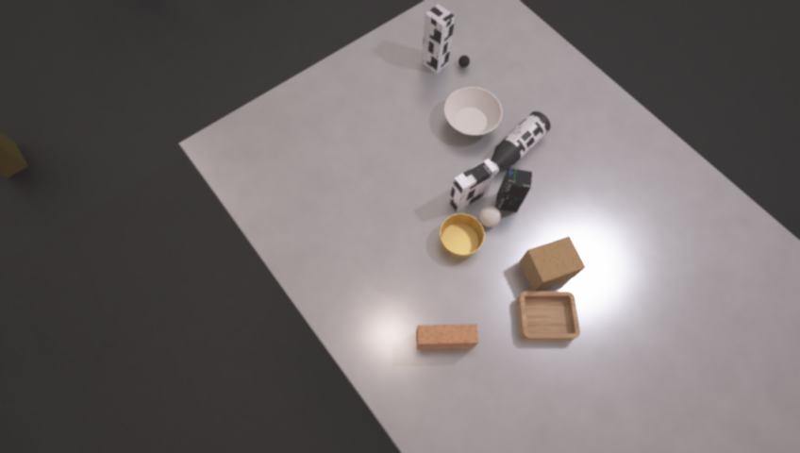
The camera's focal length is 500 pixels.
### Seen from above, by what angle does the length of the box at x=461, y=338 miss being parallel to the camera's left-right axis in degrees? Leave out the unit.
1

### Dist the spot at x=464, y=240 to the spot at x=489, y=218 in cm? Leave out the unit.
6.7

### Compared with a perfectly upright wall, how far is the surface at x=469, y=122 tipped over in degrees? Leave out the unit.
90

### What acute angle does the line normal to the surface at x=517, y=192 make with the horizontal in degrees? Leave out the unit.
0

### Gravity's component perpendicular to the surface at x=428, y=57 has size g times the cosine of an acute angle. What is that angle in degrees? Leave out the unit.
90

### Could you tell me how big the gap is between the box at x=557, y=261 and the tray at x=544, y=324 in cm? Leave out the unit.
0.6

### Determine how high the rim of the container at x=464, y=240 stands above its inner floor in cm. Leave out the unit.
3.6

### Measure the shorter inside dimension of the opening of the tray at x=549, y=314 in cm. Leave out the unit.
7.1

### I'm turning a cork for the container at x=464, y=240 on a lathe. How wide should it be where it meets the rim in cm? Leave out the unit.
8.5

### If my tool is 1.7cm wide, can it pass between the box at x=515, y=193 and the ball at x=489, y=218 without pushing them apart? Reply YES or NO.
NO.

